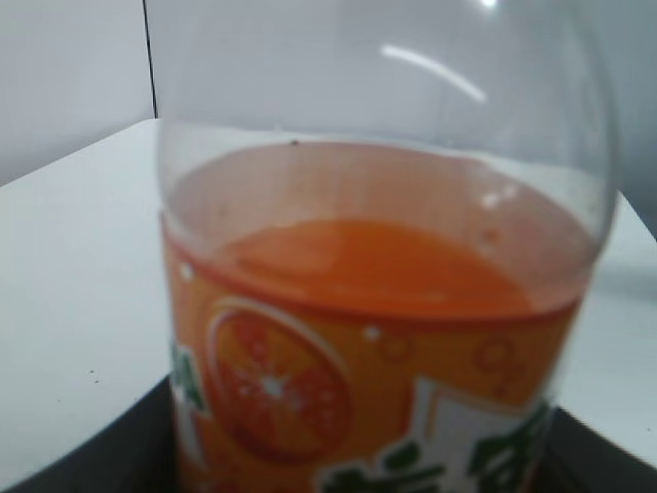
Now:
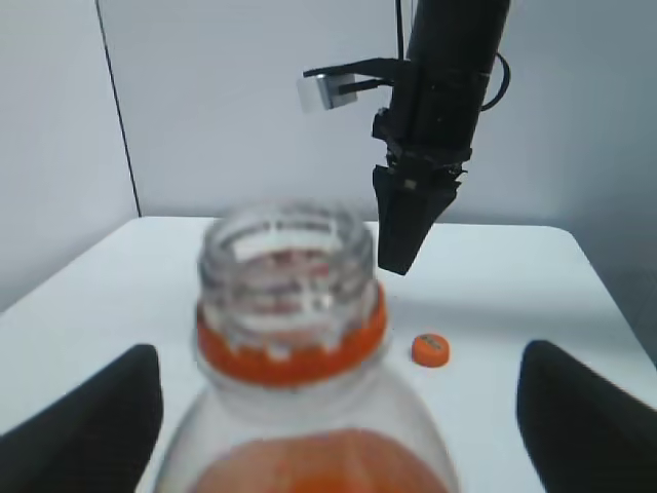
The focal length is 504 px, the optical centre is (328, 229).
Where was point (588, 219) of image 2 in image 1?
[630, 164]
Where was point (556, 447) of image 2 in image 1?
on the gripper
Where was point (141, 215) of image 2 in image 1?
[155, 117]
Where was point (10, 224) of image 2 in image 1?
[17, 94]
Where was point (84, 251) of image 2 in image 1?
[93, 141]
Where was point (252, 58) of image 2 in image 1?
out of view
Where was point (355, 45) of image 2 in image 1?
out of view
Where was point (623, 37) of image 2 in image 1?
out of view
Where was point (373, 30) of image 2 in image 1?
out of view
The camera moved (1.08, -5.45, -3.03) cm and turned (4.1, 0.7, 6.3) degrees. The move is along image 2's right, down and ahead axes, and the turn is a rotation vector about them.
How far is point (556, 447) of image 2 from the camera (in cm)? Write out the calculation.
In image 1: it moves with the camera, so can't triangulate
Estimated depth ~ 9.0 cm
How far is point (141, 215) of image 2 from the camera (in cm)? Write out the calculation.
In image 1: (155, 117)
Lens distortion: small
With the camera's turn undone = (155, 117) rotated by (-4.1, -0.7, -6.3) degrees = (141, 174)
Disparity in y = 174 - 215 = -41 px
Pixels from centre = 174 - 229 = -55 px
Depth = (focal length * move down - pixels from centre * move ahead) / disparity = (504 * (-5.45) - (-55) * (-3.03)) / (-41) = (-2746.8 - 166.65) / (-41) = -2913.45 / (-41) = 71.1 cm
